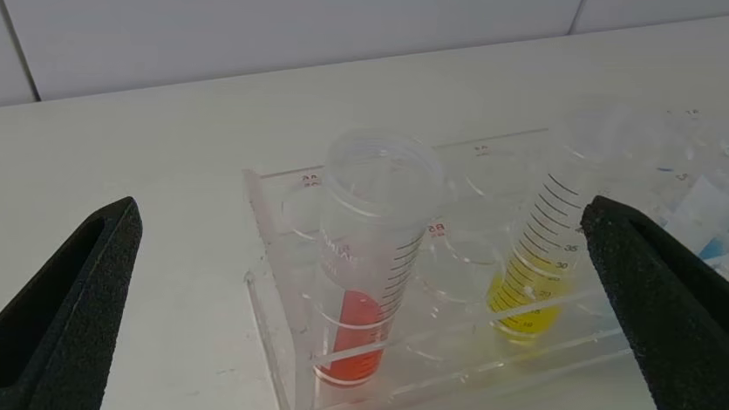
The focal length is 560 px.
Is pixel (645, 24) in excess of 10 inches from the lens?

Yes.

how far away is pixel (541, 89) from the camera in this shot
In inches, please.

16 inches.

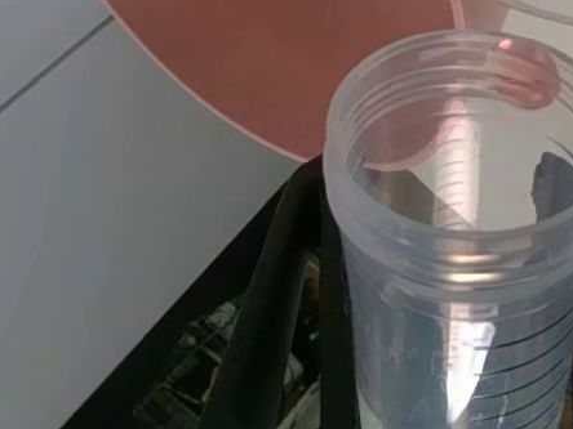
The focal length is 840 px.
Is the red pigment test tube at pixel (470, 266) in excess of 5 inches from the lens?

No.

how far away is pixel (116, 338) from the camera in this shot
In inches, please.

27 inches.

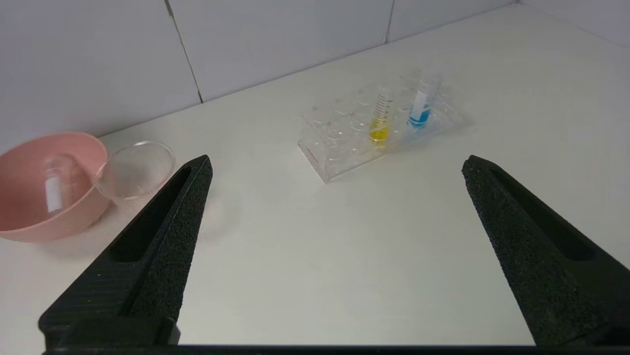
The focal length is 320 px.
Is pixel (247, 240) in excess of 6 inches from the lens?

Yes.

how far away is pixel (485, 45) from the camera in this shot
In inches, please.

26 inches.

